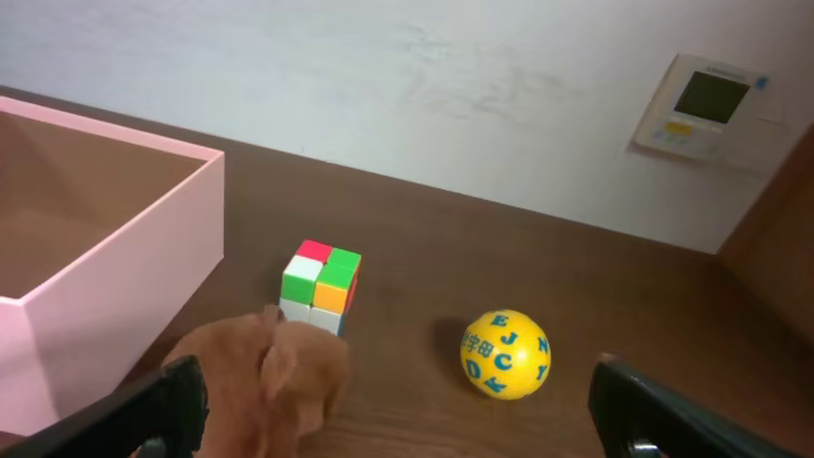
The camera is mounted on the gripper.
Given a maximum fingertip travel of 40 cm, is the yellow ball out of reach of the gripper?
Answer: No.
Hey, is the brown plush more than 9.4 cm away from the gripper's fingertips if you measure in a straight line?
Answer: Yes.
